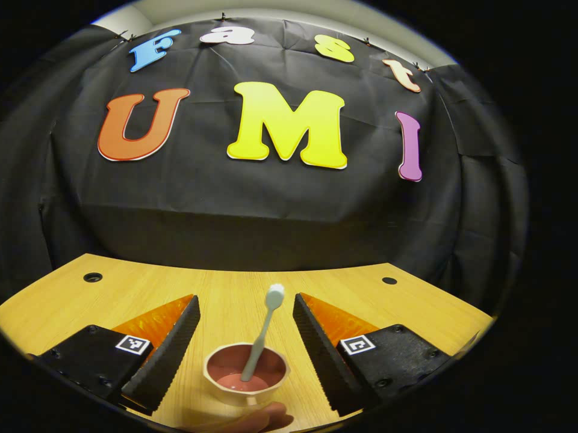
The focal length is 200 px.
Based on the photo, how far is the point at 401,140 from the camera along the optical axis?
21.42 inches

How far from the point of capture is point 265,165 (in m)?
0.470

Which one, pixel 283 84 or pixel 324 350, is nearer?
pixel 324 350

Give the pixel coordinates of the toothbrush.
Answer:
[262,334]

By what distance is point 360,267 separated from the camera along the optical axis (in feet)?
1.885

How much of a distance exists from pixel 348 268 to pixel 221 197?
43.7 centimetres

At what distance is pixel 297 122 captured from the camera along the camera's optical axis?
48.7cm

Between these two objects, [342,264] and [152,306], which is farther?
[342,264]

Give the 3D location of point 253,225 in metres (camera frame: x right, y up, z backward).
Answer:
(-0.086, -0.026, -0.456)

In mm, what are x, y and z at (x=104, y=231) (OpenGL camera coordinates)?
(-482, -44, -333)

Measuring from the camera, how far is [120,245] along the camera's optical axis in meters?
0.357

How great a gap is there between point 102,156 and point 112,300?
16.92 inches

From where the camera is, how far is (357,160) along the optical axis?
20.94 inches

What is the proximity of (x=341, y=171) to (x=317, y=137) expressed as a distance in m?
0.126

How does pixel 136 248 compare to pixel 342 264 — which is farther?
pixel 342 264

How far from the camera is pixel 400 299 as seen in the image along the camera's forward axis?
37.6 cm

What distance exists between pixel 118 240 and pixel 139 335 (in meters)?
0.467

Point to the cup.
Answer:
(226, 374)

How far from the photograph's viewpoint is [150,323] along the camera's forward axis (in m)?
0.075
